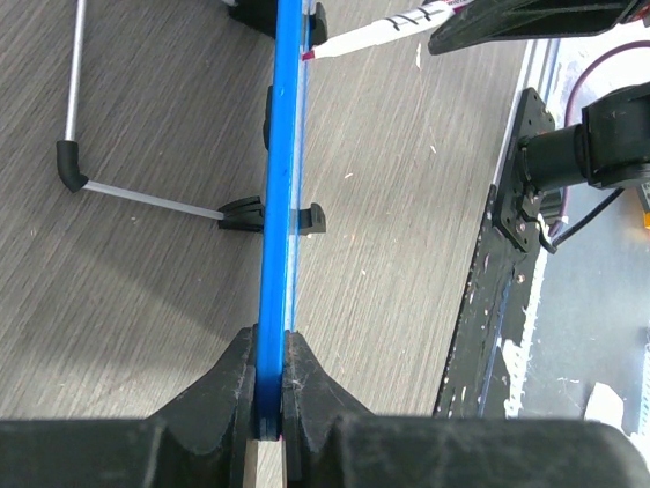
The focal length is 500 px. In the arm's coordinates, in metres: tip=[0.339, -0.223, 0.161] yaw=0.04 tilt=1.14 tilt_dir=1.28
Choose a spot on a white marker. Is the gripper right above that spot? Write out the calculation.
White marker: at (410, 28)
Going straight down, the gripper lands at: (108, 349)
Gap right in the image ≈ 0.085 m
Gap up in the image ≈ 0.146 m
Image right, in the arm's axes = (cos(yaw), sin(yaw)) = (cos(0.04), sin(0.04)) = (0.999, 0.040)
Image up, in the arm's axes = (-sin(yaw), cos(yaw)) = (-0.040, 0.999)
Move = gap right × image right + gap up × image up = 0.085 × (0.999, 0.040) + 0.146 × (-0.040, 0.999) = (0.079, 0.149) m
Goal = tip + move = (0.339, -0.223) + (0.079, 0.149) = (0.418, -0.074) m
Distance to move = √(0.079² + 0.149²) = 0.169 m
Lined up (within 0.02 m)? 0.169 ≥ 0.02, so no
